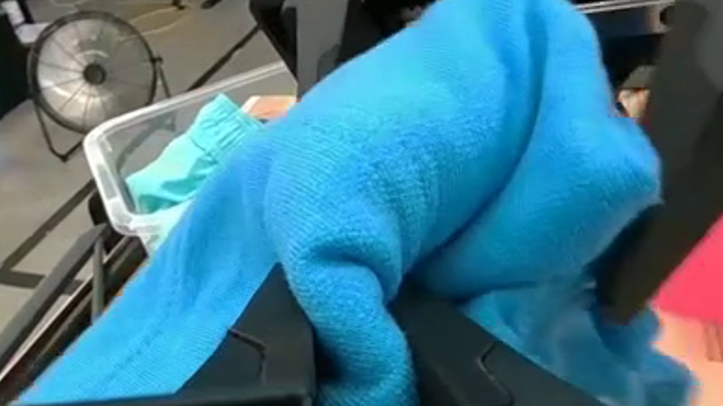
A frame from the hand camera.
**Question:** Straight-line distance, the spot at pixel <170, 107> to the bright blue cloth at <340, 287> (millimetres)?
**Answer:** It's about 480 millimetres.

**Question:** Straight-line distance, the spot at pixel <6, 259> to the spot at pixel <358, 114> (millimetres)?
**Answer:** It's about 2343 millimetres.

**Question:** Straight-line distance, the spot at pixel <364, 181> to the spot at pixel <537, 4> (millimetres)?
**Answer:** It's about 44 millimetres.

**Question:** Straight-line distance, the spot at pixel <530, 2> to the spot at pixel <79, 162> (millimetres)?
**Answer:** It's about 2823 millimetres.

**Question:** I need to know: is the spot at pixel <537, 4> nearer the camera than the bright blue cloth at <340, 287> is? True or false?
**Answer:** False.

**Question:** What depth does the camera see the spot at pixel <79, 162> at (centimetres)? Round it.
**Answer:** Roughly 260 centimetres.

